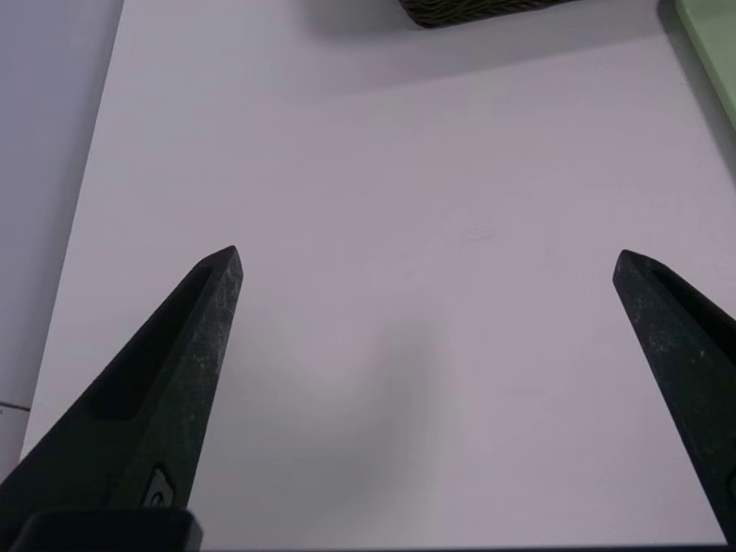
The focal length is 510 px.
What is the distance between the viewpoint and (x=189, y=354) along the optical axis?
8.9 cm

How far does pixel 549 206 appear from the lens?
28.3 centimetres

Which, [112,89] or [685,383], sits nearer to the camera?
[685,383]

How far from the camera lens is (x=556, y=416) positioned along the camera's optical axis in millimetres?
235

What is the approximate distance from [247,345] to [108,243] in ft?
0.44

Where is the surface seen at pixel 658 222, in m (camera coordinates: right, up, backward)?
(0.157, 0.029, -0.264)

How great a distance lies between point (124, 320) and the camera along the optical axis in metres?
0.32

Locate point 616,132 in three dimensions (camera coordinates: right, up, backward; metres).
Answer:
(0.148, 0.086, -0.293)

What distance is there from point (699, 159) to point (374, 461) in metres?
0.24

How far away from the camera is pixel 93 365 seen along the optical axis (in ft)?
1.01

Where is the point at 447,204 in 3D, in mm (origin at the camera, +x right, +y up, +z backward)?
(48, 42, -298)

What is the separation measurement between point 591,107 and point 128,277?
0.31 meters

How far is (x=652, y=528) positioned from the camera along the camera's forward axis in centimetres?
20.6

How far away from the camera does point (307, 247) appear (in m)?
0.31

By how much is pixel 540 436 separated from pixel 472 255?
10.2cm

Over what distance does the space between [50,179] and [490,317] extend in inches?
12.15

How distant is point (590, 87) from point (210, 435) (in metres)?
0.31

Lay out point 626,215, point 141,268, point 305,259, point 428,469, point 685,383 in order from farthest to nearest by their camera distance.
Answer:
point 141,268
point 305,259
point 626,215
point 428,469
point 685,383

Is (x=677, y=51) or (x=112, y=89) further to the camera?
(x=112, y=89)

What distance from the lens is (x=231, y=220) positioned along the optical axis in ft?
1.08

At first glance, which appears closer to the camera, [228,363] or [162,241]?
[228,363]

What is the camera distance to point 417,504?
0.763 feet

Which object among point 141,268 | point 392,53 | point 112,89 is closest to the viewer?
point 141,268
